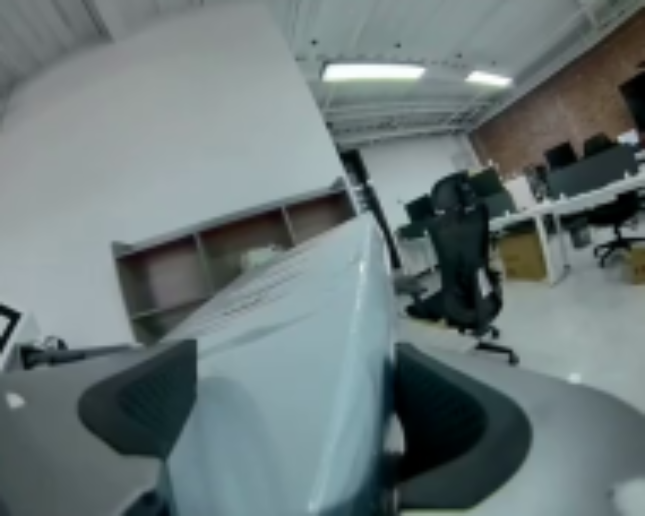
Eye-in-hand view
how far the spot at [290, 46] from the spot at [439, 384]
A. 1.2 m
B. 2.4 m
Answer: B. 2.4 m
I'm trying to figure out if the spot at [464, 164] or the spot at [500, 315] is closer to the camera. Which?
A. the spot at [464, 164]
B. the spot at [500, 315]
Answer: B. the spot at [500, 315]
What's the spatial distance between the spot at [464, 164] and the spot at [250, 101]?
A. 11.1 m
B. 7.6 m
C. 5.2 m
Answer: C. 5.2 m
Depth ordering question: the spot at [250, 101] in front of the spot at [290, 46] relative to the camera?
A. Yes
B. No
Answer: A. Yes
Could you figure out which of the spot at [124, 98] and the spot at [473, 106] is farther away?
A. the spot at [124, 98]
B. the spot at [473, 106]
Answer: B. the spot at [473, 106]
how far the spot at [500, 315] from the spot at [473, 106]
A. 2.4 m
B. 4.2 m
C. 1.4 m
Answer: B. 4.2 m
